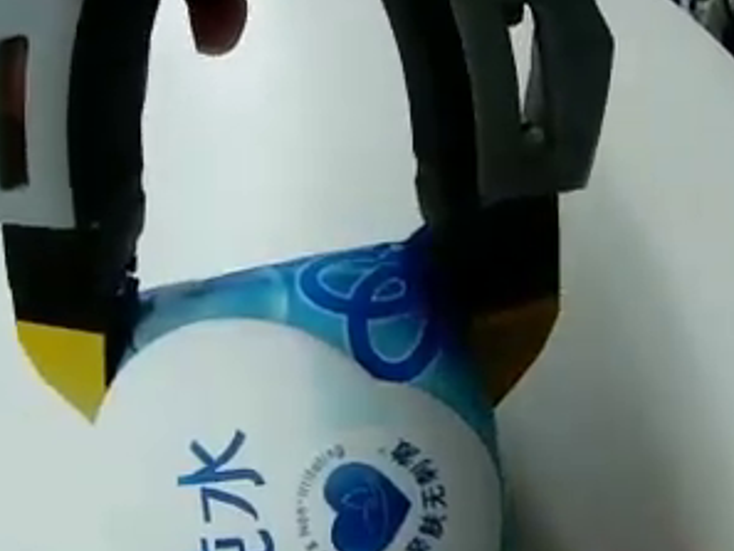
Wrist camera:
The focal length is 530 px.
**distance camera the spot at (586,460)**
Depth: 159mm.

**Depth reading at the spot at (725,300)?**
Approximately 187mm.

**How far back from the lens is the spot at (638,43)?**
About 298mm.

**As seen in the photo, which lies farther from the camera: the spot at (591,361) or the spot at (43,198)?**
I'd go with the spot at (591,361).

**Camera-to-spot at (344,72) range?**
Somewhere near 295mm.

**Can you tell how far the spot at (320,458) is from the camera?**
Depth: 81mm.

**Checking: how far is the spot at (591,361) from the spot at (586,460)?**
Somewhere around 37mm.

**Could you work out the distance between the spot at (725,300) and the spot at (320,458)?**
Looks like 195mm.

